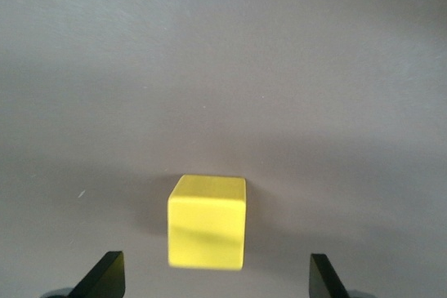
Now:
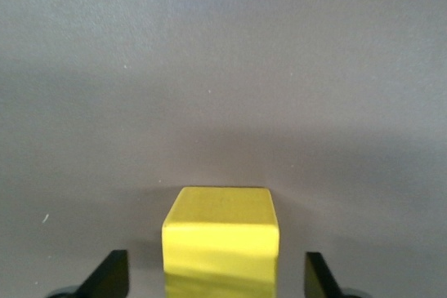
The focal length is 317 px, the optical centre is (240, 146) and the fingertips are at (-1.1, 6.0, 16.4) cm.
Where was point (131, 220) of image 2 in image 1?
[144, 198]
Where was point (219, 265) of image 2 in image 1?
[206, 226]
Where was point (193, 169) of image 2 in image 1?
[190, 162]
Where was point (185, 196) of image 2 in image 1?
[184, 180]
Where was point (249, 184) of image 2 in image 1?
[230, 174]
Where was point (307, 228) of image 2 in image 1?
[273, 208]
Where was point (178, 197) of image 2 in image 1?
[179, 181]
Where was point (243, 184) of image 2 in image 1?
[226, 174]
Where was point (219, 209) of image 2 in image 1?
[207, 190]
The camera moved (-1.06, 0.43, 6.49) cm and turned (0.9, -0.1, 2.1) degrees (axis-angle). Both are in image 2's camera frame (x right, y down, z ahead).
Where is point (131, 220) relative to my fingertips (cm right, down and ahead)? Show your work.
In image 1: (144, 198)
Lens distortion: small
Without the rotation = (144, 198) rotated by (-0.9, 0.1, -2.1) degrees = (146, 207)
Shift in x = 146 - 131 = 15 px
Pixels from centre = 146 - 240 = -94 px
Depth = (focal length * move right - pixels from centre * move ahead) / shift = (317 * (-1.06) - (-94) * 6.49) / 15 = (-336.02 - (-610.06)) / 15 = 274.04 / 15 = 18.3 cm
Right of the camera = (x - centre x) * depth / focal length = (131 - 240) * 18.3 / 317 = -6.3 cm
Down from the camera = (y - centre y) * depth / focal length = (220 - 146) * 18.3 / 317 = 4.3 cm
Offset = (right, down, depth) - fingertips = (-6.3, 4.3, 18.3) - (-1.1, 6.0, 16.4) = (-5.2, -1.7, 1.9) cm
Between the fingers? no
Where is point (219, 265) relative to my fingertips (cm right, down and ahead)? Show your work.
In image 1: (206, 226)
Lens distortion: small
Without the rotation = (206, 226) rotated by (-0.9, 0.1, -2.1) degrees = (209, 232)
Shift in y = 232 - 265 = -33 px
Pixels from centre = 232 - 146 = 86 px
Depth = (focal length * move down - pixels from centre * move ahead) / shift = (317 * 0.43 - 86 * 6.49) / (-33) = (136.31 - 558.14) / (-33) = -421.83 / (-33) = 12.8 cm
Right of the camera = (x - centre x) * depth / focal length = (219 - 240) * 12.8 / 317 = -0.8 cm
Down from the camera = (y - centre y) * depth / focal length = (265 - 146) * 12.8 / 317 = 4.8 cm
Offset = (right, down, depth) - fingertips = (-0.8, 4.8, 12.8) - (-1.1, 6.0, 16.4) = (0.3, -1.2, -3.6) cm
Between the fingers? maybe
